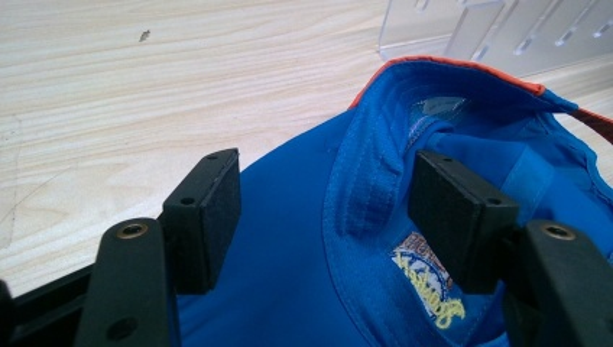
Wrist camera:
- What's the depth of the spot at pixel (561, 106) in this frame? Answer in cm.
= 15.6
- What's the depth of the blue cap at (304, 239) in this frame? Answer in cm.
= 13.4
- What's the depth of the spot at pixel (224, 292) in this frame? Answer in cm.
= 12.6
- What's the depth of the spot at pixel (534, 276) in this frame? Answer in cm.
= 6.1
- What's the depth of the spot at pixel (581, 64) in this frame? Answer in cm.
= 25.8
